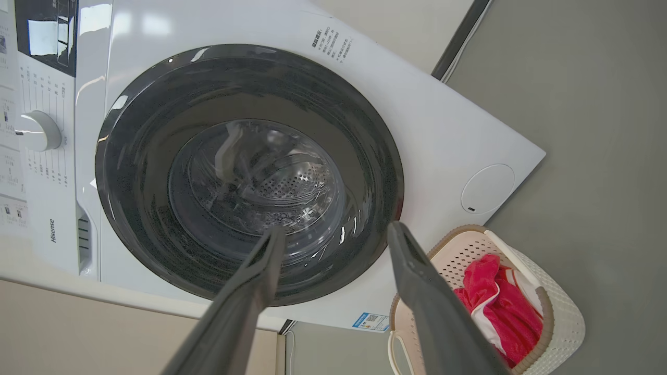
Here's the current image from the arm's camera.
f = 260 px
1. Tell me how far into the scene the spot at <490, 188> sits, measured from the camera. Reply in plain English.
The spot at <490, 188> has a depth from the camera of 525 mm.
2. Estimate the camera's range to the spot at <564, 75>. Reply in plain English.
The distance from the camera to the spot at <564, 75> comes out to 526 mm.
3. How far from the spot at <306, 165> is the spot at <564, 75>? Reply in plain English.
In the real scene, the spot at <564, 75> and the spot at <306, 165> are separated by 580 mm, point to point.
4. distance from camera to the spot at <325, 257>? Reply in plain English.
The spot at <325, 257> lies at roughly 539 mm from the camera.
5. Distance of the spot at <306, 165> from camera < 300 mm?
No
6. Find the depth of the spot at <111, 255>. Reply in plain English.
The distance from the camera to the spot at <111, 255> is 507 mm.
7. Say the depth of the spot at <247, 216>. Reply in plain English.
The distance between the lens and the spot at <247, 216> is 530 mm.
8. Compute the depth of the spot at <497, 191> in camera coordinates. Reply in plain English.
The camera depth at the spot at <497, 191> is 532 mm.
